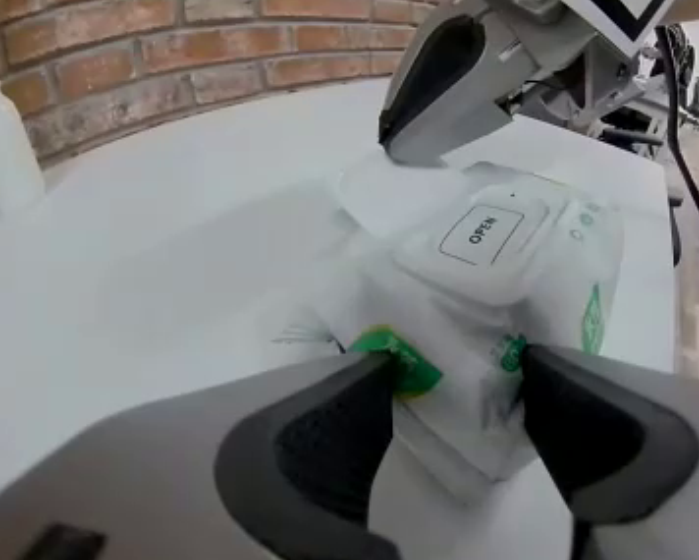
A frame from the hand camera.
Is the spot at pixel (x=523, y=0) more than 16 cm from where the picture was taken? Return JSON.
=> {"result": false}
Estimate how far from the lens the spot at pixel (x=505, y=89) is. In cm, please. Return JSON.
=> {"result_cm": 10}
Check whether the spot at pixel (x=531, y=303) lies at a greater depth than the spot at pixel (x=690, y=252). Return JSON.
=> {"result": false}
Depth of the spot at pixel (x=260, y=278) from the viewer in cm? Return JSON.
=> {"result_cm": 19}
Need the farther of the spot at pixel (x=542, y=154) and the spot at pixel (x=232, y=242) from the camera. Return JSON.
=> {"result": "spot at pixel (x=542, y=154)"}
Using depth, how far is the spot at pixel (x=505, y=89) from the spot at pixel (x=523, y=0) in cm? Return JSON.
=> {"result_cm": 4}
Compute the norm of the vector from the spot at pixel (x=531, y=303) to the spot at pixel (x=232, y=242). In cm, please. Return JSON.
=> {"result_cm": 20}
